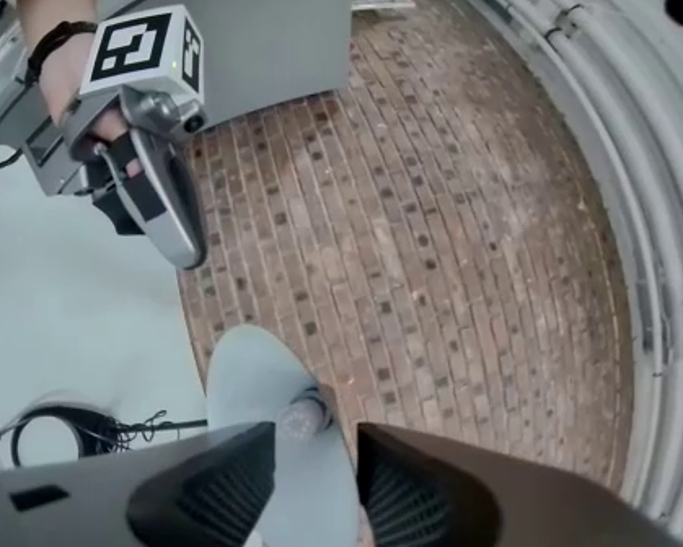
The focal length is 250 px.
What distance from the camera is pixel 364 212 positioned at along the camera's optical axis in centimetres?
77.8

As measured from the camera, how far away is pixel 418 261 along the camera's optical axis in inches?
29.93

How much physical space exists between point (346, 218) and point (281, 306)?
34.2 centimetres

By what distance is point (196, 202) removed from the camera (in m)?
0.193

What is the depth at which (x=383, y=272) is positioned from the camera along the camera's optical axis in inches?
29.65

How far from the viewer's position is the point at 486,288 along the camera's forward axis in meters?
0.753

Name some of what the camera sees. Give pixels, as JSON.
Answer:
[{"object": "bulb", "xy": [304, 415]}]

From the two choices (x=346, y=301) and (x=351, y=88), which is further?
(x=351, y=88)

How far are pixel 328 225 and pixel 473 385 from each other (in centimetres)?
69.4

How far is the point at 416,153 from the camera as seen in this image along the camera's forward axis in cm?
81.3

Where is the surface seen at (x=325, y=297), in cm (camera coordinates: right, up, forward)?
(-4.9, -7.1, 73.9)

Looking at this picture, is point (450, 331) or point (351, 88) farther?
point (351, 88)

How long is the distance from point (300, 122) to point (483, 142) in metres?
0.676

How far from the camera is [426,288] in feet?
2.456

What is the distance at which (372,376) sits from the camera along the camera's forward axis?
2.322 ft

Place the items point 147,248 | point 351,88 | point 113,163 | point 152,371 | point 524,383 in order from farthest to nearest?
1. point 351,88
2. point 524,383
3. point 147,248
4. point 152,371
5. point 113,163

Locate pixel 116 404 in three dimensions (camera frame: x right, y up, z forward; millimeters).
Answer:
(-465, -265, 346)

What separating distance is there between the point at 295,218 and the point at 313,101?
0.482 m
